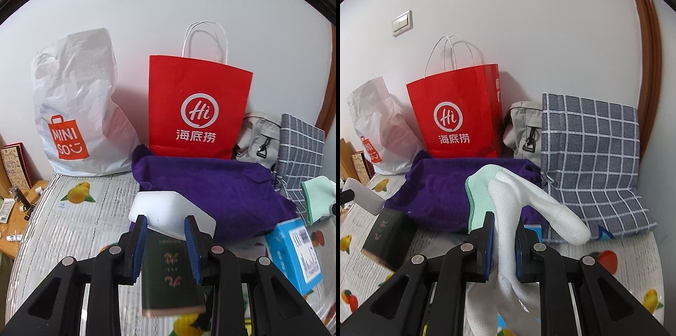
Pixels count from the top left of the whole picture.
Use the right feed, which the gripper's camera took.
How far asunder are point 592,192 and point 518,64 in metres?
0.389

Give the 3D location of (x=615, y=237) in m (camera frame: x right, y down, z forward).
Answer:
(0.208, 0.131, 0.235)

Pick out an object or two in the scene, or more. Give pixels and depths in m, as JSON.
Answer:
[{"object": "towel", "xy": [438, 196], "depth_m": 0.364}, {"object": "red paper bag", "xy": [459, 113], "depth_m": 0.365}, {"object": "checked cushion", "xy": [590, 154], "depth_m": 0.318}, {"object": "white glove", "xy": [518, 195], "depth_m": 0.119}]

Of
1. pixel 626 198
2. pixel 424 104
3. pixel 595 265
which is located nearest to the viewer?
pixel 595 265

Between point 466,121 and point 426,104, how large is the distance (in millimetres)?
123

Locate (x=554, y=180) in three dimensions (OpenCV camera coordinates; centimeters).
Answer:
(10.2, 2.8, 33.8)

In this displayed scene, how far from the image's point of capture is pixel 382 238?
204 millimetres

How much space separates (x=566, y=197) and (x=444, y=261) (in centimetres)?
30.5

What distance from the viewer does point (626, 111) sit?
0.292 metres

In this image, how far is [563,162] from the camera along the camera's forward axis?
1.065 ft

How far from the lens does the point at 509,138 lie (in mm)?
419

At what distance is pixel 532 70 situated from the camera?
1.271 feet

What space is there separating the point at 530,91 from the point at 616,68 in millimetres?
298

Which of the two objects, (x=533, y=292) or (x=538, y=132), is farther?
(x=538, y=132)

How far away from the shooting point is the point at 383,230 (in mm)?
217

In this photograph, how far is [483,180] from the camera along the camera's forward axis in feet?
0.482

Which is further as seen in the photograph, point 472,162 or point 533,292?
point 472,162

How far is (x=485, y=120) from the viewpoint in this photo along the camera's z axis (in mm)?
372
